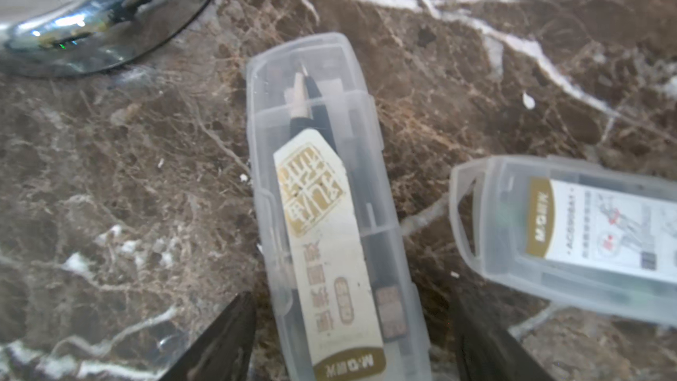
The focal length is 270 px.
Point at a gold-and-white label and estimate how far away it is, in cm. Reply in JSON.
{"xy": [328, 206], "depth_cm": 8.7}
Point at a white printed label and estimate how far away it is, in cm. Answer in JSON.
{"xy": [592, 231], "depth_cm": 8.7}
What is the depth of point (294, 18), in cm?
11.3
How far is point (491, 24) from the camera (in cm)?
11.5
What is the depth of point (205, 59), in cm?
11.0
